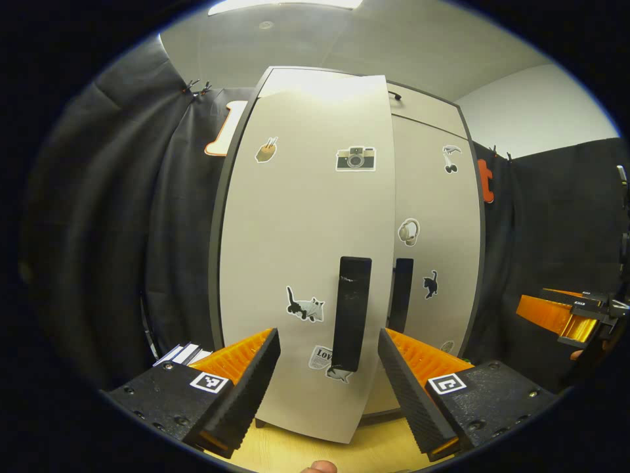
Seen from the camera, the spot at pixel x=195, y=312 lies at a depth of 56.1 centimeters.
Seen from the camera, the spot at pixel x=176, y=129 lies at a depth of 55.6 centimeters.
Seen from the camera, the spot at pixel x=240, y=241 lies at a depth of 24.2 centimeters.
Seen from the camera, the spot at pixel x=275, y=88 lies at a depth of 28.0 centimeters.
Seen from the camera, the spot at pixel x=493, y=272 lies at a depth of 57.2 centimeters.
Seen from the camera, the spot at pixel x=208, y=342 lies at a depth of 56.6 centimeters.
